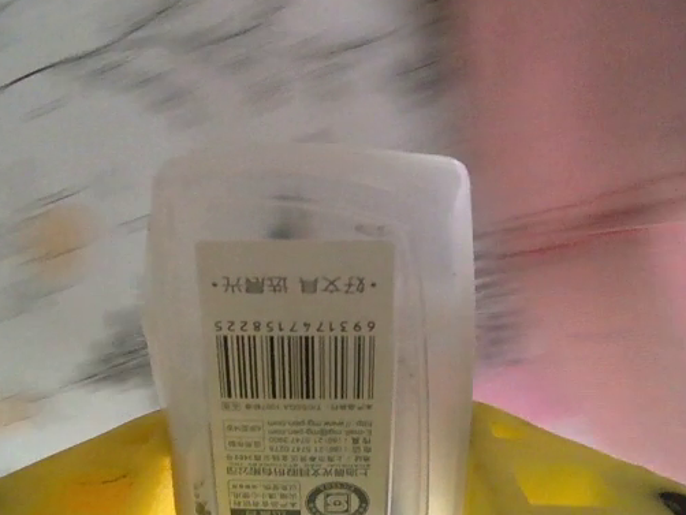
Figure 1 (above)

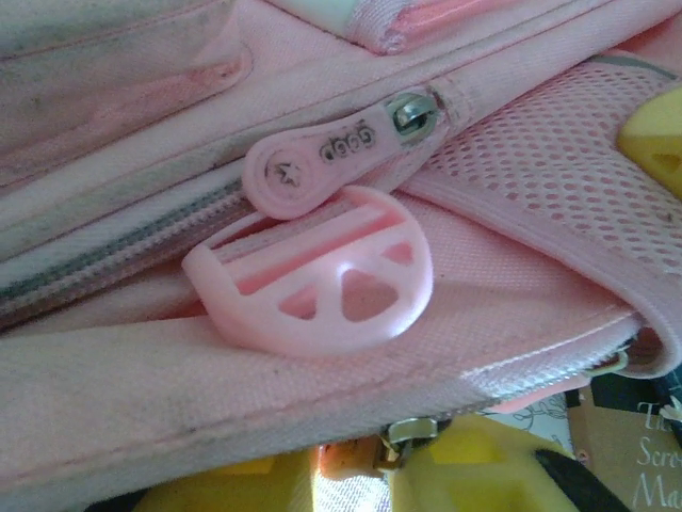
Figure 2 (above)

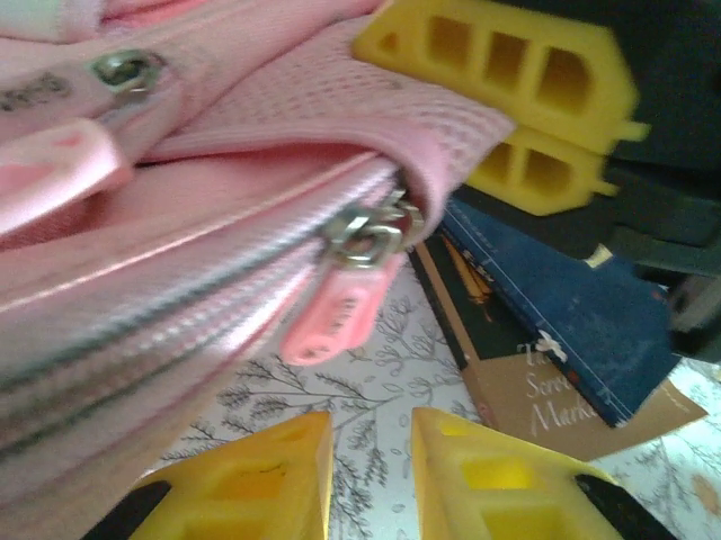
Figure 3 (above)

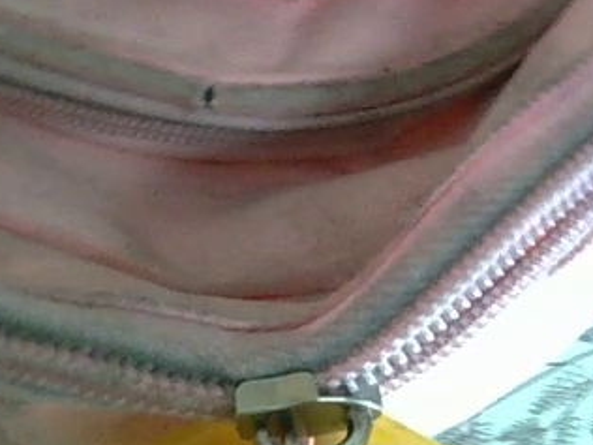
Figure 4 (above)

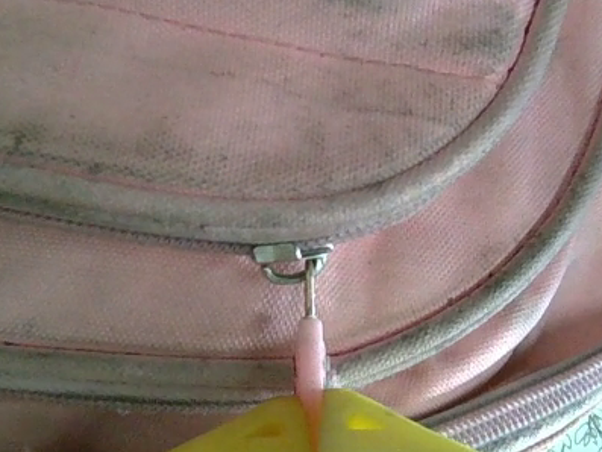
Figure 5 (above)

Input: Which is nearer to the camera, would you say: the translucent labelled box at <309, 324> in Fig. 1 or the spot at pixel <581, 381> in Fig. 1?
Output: the translucent labelled box at <309, 324> in Fig. 1
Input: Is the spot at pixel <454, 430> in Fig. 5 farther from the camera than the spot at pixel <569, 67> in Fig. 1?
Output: no
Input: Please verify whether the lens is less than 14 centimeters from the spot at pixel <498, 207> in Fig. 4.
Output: yes
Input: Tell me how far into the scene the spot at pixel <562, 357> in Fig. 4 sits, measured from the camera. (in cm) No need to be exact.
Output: 18 centimeters
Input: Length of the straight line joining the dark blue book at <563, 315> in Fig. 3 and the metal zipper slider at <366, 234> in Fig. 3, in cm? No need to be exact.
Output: 23 centimeters
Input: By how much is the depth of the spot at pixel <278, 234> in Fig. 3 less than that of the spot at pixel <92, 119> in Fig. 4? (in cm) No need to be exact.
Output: 6 centimeters
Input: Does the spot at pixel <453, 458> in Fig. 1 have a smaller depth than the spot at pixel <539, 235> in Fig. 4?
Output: yes
